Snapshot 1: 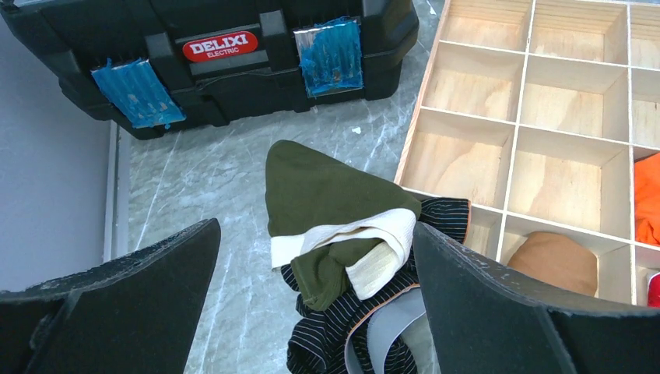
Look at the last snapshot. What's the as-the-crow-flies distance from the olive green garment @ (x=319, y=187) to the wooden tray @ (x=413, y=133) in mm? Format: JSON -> {"estimate_mm": 126}
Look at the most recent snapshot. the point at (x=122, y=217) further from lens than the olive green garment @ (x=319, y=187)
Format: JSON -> {"estimate": true}
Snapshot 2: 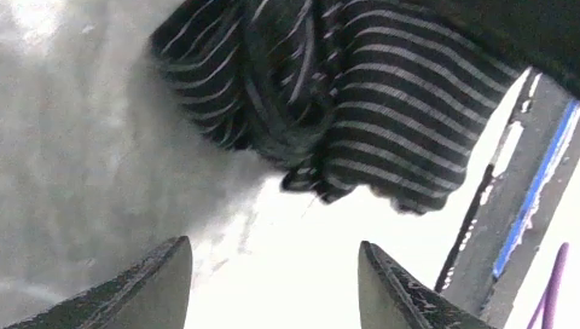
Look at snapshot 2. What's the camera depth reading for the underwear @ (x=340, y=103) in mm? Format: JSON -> {"estimate_mm": 142}
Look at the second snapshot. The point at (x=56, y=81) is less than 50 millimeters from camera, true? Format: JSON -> {"estimate": false}
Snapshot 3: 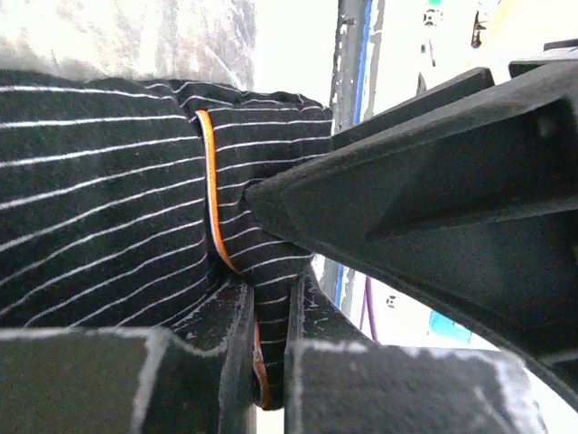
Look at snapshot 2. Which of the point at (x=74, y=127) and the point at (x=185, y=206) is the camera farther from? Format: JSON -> {"estimate": "point at (x=185, y=206)"}
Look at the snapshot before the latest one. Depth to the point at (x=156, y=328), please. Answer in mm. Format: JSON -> {"estimate_mm": 111}
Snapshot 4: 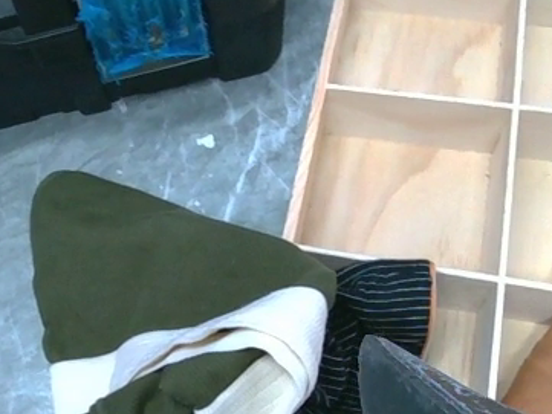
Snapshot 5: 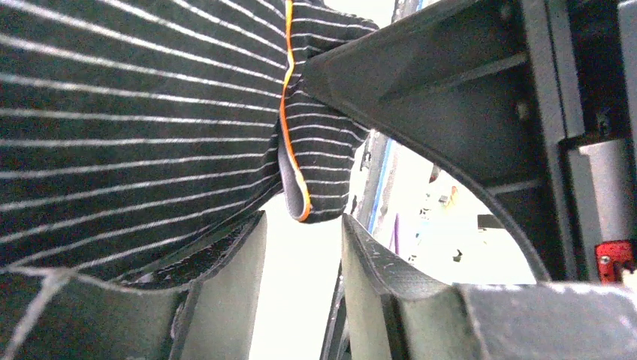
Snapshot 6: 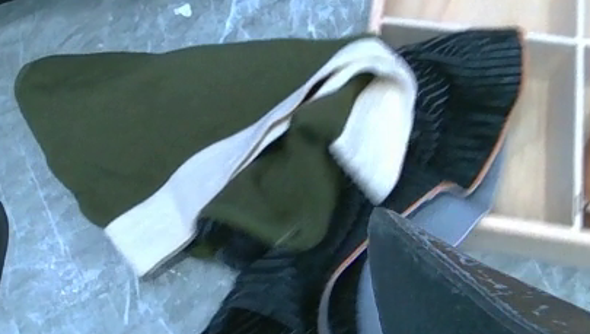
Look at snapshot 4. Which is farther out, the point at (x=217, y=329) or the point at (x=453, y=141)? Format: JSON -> {"estimate": "point at (x=453, y=141)"}
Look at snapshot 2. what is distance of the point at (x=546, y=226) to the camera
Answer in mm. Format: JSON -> {"estimate_mm": 361}
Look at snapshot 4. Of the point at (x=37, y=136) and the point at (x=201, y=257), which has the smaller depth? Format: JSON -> {"estimate": "point at (x=201, y=257)"}
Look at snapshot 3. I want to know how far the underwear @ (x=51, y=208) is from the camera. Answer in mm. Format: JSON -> {"estimate_mm": 74}
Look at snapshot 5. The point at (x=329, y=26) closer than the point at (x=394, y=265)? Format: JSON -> {"estimate": false}
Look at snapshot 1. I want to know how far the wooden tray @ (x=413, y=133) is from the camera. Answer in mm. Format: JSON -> {"estimate_mm": 391}
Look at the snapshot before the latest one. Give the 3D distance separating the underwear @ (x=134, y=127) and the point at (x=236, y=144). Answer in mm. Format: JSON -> {"estimate_mm": 38}
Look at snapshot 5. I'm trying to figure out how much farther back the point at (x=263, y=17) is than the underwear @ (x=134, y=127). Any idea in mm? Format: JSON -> {"estimate_mm": 30}
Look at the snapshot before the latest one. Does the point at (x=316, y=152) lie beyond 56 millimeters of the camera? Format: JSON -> {"estimate": true}
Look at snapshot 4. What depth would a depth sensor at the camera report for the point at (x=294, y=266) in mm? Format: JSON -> {"estimate_mm": 327}
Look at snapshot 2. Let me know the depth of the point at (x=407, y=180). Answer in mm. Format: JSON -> {"estimate_mm": 142}
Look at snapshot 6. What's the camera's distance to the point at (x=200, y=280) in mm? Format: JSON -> {"estimate_mm": 366}
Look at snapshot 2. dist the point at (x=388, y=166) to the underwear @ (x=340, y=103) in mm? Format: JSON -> {"estimate_mm": 21}
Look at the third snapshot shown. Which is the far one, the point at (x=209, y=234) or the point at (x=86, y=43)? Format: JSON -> {"estimate": "point at (x=209, y=234)"}
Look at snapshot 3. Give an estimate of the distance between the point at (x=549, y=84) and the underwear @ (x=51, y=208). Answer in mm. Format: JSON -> {"estimate_mm": 93}
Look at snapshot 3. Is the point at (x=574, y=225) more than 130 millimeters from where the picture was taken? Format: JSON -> {"estimate": false}
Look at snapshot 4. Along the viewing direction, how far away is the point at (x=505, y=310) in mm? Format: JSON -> {"estimate_mm": 381}
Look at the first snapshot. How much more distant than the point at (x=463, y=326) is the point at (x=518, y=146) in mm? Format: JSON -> {"estimate_mm": 315}
